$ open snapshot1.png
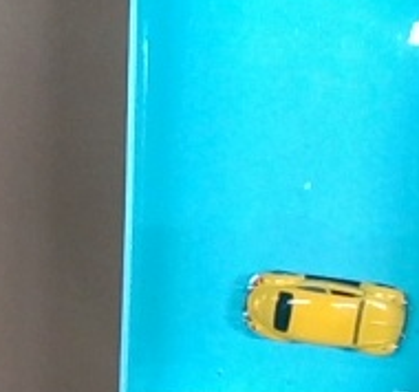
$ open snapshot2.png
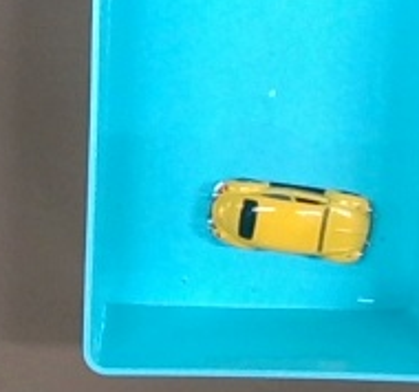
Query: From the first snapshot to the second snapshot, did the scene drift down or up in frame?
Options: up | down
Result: up
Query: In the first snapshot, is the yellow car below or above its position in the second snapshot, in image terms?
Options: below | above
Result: below
